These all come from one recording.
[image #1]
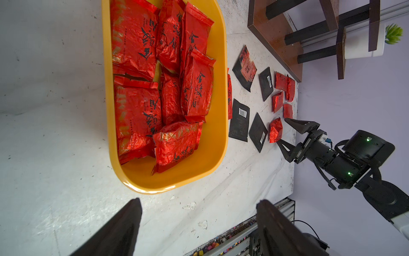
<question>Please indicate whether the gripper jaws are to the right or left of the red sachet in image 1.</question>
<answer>right</answer>
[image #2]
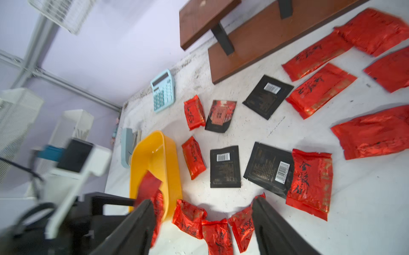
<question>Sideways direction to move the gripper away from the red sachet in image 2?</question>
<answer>left</answer>
